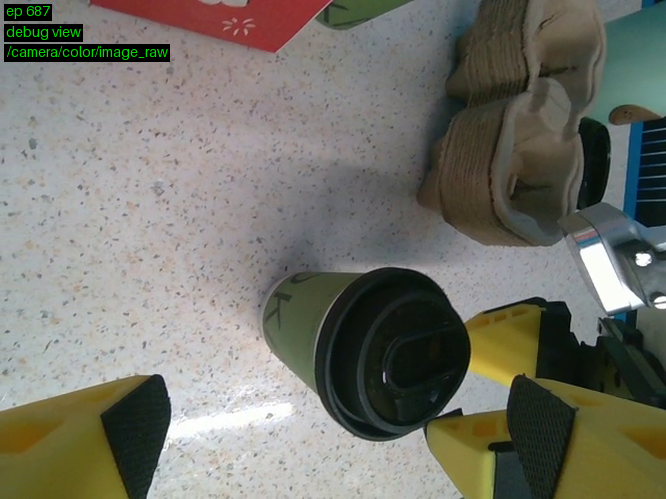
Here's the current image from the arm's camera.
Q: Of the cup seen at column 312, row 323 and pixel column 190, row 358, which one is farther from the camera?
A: pixel column 190, row 358
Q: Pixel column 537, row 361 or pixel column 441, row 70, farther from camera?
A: pixel column 441, row 70
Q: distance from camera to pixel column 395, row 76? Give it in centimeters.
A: roughly 33.9cm
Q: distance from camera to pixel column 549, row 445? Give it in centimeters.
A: roughly 7.6cm
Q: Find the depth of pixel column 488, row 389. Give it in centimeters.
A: roughly 43.6cm
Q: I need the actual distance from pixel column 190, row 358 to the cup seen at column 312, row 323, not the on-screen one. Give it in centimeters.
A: roughly 10.2cm
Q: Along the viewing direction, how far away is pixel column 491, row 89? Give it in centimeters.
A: roughly 31.6cm
